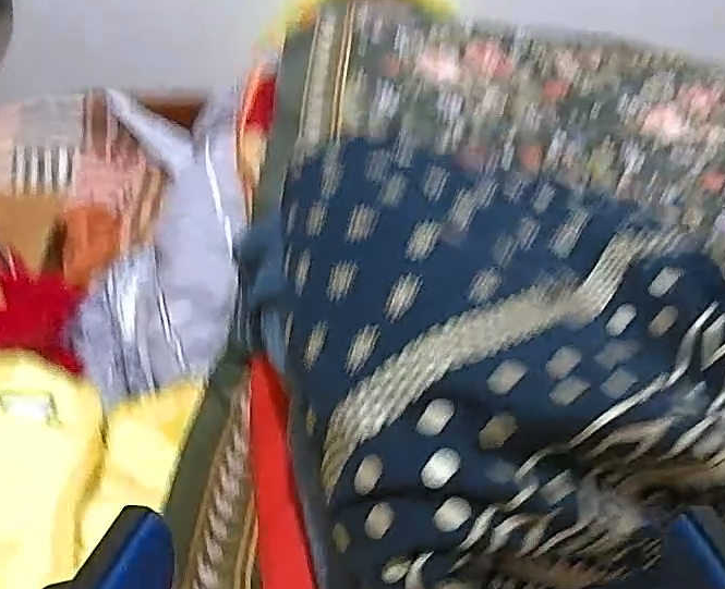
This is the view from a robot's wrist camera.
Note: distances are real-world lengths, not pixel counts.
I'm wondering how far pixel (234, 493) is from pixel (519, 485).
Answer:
24.3 cm
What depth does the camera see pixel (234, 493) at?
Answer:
37.6 cm
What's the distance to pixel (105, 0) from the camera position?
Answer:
132.0 cm
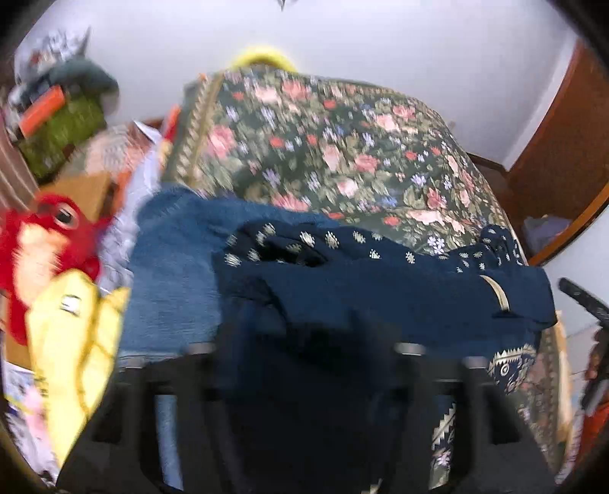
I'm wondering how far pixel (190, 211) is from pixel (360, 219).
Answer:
22.0 cm
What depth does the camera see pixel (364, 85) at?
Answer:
50.5 cm
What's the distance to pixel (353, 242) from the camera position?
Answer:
17.9 cm
